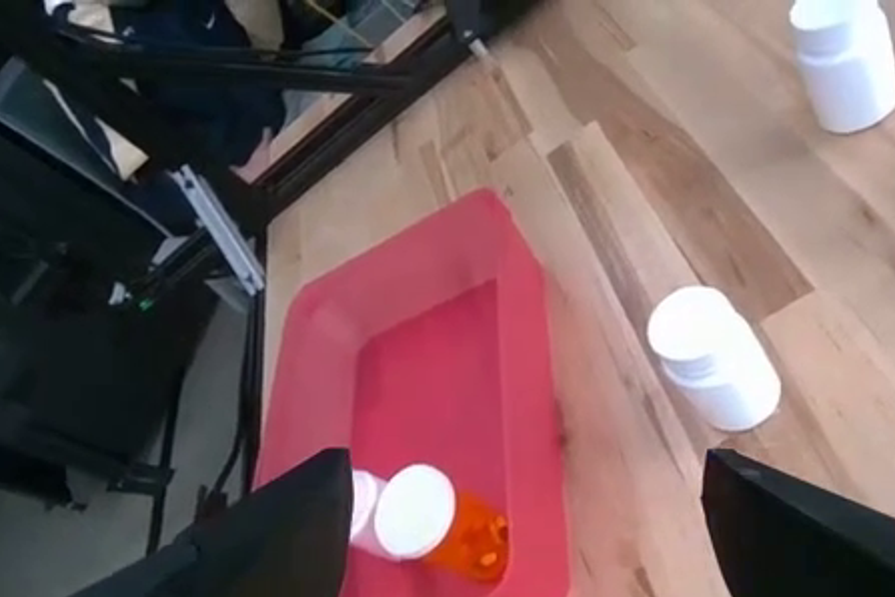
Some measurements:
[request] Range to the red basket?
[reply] 46.4 cm
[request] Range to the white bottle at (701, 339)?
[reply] 26.2 cm
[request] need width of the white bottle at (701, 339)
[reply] 3.8 cm
